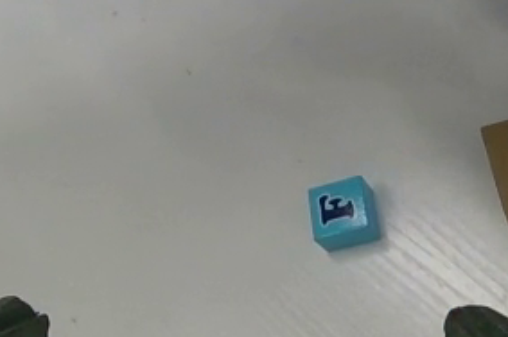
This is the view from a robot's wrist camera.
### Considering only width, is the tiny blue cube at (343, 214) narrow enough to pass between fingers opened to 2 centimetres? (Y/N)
N.

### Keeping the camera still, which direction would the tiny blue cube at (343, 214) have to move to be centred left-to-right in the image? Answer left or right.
Left.

